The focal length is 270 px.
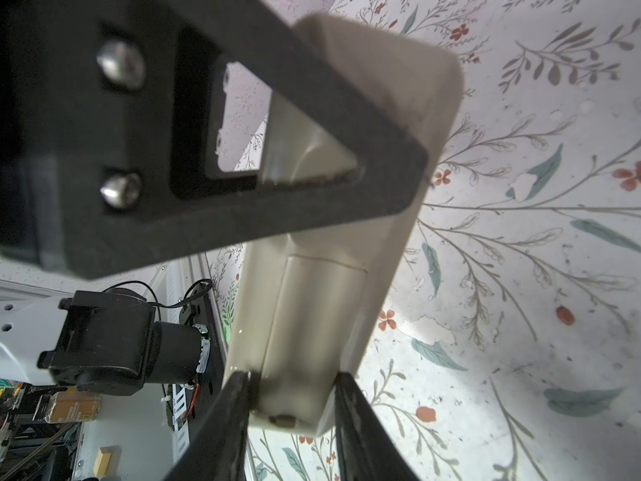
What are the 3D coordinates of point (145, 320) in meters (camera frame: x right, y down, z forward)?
(-0.181, 0.077, 0.260)

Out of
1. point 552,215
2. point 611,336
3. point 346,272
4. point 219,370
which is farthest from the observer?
point 219,370

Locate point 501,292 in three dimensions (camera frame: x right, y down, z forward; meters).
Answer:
(0.098, 0.026, 0.160)

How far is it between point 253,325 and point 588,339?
14.9 cm

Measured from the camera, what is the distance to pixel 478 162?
0.190 meters

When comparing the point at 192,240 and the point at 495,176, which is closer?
the point at 192,240

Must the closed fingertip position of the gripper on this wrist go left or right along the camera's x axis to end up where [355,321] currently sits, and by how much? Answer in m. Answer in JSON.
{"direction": "right", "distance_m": 0.022}

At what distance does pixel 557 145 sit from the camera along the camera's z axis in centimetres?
16.6

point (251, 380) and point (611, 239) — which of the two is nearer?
point (251, 380)

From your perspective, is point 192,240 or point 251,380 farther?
point 251,380

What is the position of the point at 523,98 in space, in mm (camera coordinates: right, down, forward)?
(128, -85, 185)

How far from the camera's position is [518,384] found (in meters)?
0.144

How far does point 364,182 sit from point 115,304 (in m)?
0.288

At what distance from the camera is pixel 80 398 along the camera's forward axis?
52.7cm

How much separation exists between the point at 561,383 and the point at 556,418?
14mm

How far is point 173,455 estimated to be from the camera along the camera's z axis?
311mm

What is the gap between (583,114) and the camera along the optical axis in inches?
6.40

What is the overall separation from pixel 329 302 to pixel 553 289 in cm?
13.0

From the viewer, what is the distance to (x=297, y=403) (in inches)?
3.67

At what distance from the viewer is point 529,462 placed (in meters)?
0.134

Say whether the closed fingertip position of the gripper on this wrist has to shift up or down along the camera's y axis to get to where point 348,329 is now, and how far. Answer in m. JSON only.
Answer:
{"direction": "up", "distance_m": 0.022}

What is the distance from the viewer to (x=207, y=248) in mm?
60

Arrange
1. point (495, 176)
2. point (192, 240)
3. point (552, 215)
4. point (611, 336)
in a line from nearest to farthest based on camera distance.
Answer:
point (192, 240) → point (611, 336) → point (552, 215) → point (495, 176)

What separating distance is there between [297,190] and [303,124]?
16mm

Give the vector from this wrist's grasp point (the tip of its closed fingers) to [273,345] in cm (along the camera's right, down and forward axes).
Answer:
(-0.4, -1.7, -0.9)

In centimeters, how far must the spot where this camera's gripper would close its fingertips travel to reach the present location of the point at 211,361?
25.5

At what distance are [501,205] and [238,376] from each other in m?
0.172
